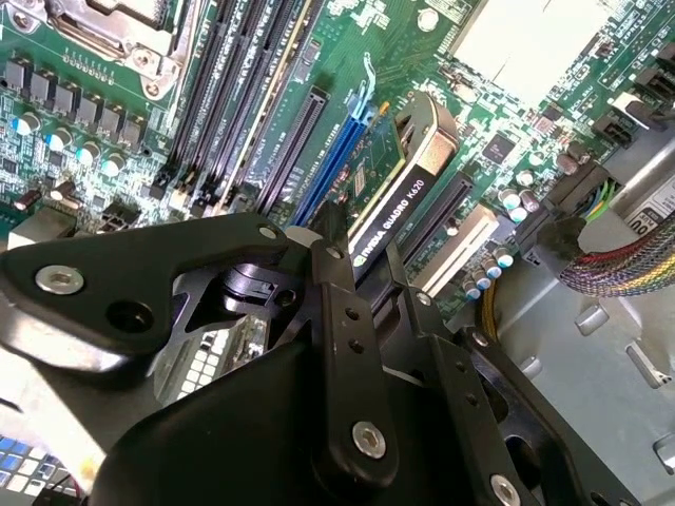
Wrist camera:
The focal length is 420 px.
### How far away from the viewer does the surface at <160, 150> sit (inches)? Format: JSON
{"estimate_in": 8.0}

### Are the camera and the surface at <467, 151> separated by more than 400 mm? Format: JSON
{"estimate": false}

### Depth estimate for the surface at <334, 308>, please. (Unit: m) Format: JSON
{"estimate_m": 0.091}

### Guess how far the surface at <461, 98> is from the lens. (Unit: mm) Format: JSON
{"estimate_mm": 186}

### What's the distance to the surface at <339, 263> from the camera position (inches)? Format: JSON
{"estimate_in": 4.5}

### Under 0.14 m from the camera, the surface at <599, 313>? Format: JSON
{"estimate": false}

